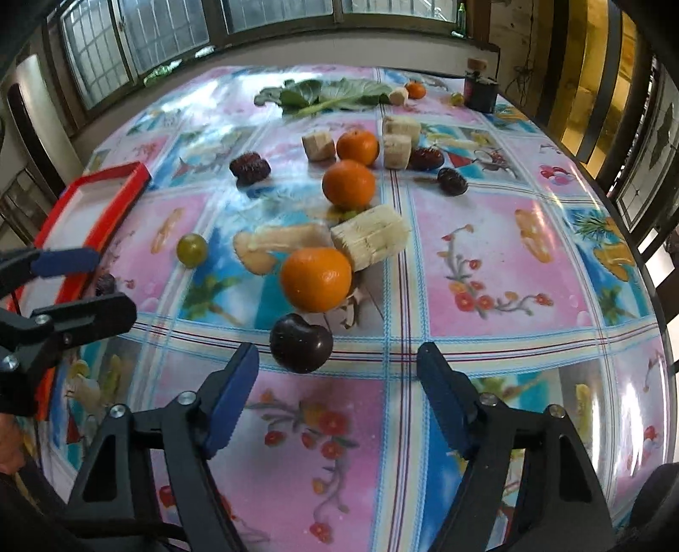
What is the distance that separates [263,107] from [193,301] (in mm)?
298

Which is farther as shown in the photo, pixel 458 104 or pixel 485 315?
pixel 458 104

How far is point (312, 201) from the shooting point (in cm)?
18.5

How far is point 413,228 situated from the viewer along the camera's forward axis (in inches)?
6.41

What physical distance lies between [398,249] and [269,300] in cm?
7.6

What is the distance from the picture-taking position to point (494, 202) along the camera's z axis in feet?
0.57

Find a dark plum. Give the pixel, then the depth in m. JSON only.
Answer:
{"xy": [301, 344], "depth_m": 0.105}

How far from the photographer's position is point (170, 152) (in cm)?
26.4

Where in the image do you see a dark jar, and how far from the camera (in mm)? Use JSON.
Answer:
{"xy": [481, 91], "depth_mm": 265}

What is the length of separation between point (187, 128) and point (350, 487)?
16.65 inches

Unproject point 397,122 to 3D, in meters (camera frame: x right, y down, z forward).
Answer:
(0.053, -0.139, 0.196)

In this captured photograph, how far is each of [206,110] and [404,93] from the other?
291 millimetres

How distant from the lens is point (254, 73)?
0.34 metres

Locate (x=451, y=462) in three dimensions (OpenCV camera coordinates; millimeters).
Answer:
(51, 82, 87)

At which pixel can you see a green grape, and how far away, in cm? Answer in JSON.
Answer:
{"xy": [192, 250], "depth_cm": 14.8}

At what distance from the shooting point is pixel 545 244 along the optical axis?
0.15 metres

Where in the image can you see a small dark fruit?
(104, 283)

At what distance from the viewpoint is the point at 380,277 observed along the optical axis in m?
0.14

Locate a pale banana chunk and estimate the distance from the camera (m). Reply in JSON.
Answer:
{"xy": [370, 242], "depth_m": 0.130}

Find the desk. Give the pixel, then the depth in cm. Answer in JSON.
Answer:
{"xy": [488, 254], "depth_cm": 14.7}

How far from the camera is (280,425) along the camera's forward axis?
0.10 metres

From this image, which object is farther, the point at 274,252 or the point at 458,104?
the point at 458,104

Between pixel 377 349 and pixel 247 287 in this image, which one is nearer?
pixel 377 349
